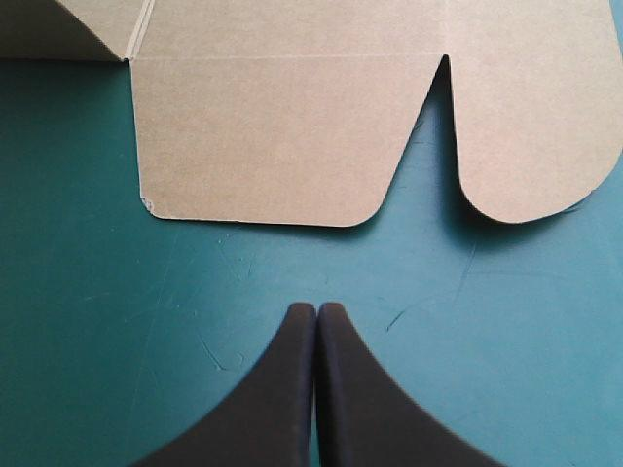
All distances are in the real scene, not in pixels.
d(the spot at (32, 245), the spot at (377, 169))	6.9 inches
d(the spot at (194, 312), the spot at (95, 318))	1.8 inches
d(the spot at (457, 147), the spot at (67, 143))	8.1 inches
